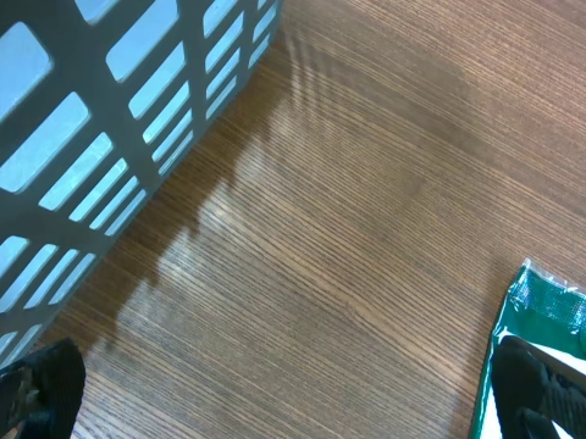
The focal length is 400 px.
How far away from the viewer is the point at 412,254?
0.241 m

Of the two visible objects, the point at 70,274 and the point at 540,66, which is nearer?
the point at 70,274

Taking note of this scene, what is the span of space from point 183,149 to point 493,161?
0.197 meters

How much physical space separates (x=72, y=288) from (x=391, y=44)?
247 millimetres

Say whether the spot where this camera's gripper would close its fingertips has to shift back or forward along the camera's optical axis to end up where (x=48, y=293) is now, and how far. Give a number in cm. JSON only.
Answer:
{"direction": "forward", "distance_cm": 6.0}

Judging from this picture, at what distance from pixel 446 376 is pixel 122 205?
19.6cm

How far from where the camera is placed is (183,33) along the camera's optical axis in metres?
0.117

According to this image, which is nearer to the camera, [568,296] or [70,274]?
[70,274]

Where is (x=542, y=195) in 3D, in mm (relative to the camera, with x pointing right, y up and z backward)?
(164, 16, -259)

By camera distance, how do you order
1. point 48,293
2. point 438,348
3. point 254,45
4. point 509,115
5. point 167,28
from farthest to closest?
1. point 509,115
2. point 438,348
3. point 254,45
4. point 48,293
5. point 167,28

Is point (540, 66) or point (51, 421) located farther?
point (540, 66)

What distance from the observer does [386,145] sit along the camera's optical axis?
0.840 feet

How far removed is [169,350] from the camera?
21.4 cm

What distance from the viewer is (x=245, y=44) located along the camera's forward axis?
178mm

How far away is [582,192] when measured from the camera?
0.262m

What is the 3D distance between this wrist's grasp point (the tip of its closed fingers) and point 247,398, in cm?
13.5

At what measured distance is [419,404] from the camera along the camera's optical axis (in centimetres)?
22.1

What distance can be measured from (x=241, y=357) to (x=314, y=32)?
0.215 meters

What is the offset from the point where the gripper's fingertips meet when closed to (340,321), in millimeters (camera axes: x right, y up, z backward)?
(28, -24, -132)

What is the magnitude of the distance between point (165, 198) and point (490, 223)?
0.201 meters

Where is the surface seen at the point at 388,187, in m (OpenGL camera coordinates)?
(0.060, 0.020, -0.249)

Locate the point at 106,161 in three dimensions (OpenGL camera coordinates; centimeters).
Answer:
(-6.0, 1.9, -12.7)

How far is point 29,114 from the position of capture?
0.264 feet

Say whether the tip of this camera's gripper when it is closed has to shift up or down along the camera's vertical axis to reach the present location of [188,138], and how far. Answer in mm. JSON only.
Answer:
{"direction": "up", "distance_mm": 74}

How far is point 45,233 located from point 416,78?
0.790ft

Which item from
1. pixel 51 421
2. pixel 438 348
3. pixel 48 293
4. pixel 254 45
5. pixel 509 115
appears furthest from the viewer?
pixel 509 115

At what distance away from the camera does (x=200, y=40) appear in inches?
5.20
